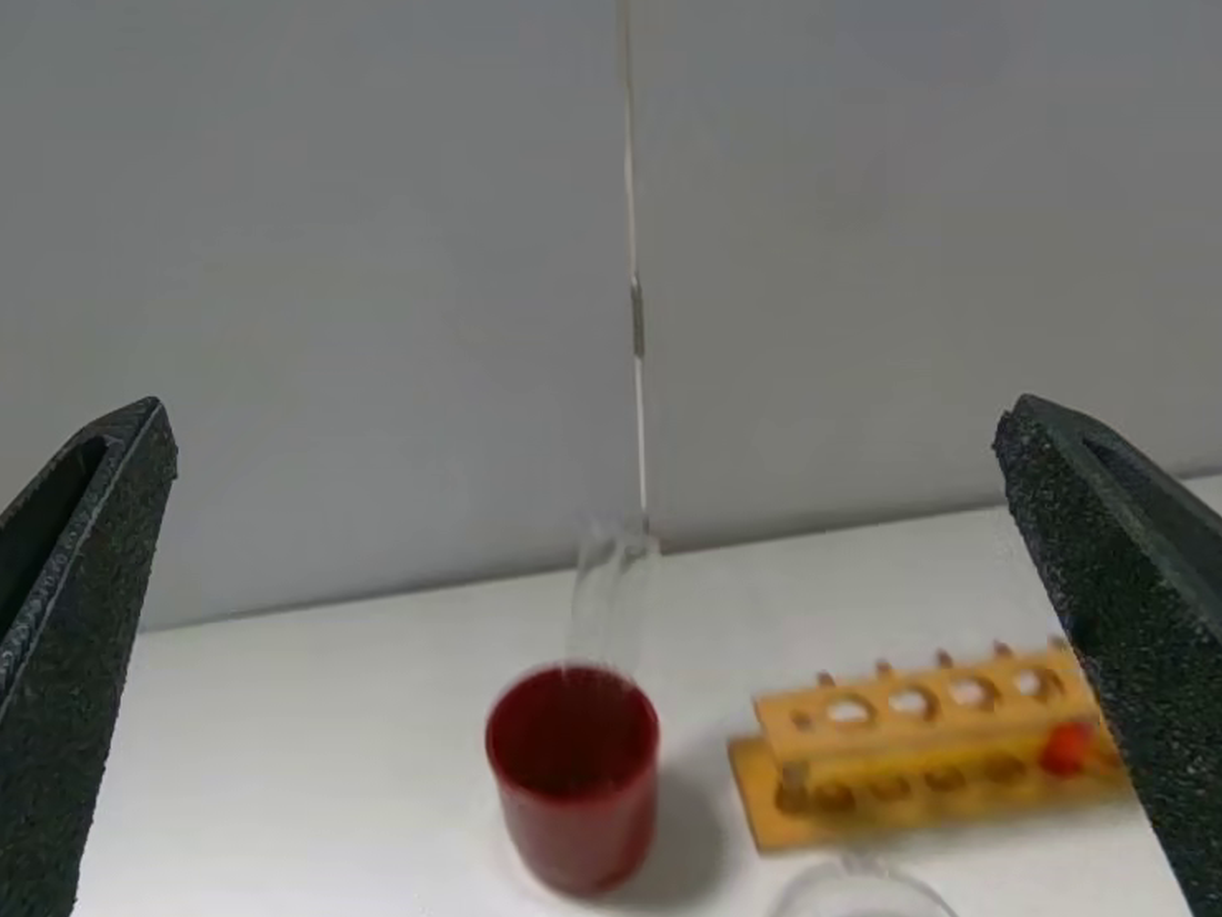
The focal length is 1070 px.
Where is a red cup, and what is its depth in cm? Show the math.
Pixel: (573, 721)
Edge pixels: (572, 661), (572, 893)
Apparent span = 893 - 661 = 232 px
Physical span ~ 11.3 cm
Depth = focal length * physical span / apparent span = 1070 * 11.3 / 232 = 52.1 cm
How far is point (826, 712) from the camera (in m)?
0.494
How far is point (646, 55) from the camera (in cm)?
49.9
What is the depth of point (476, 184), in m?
0.534
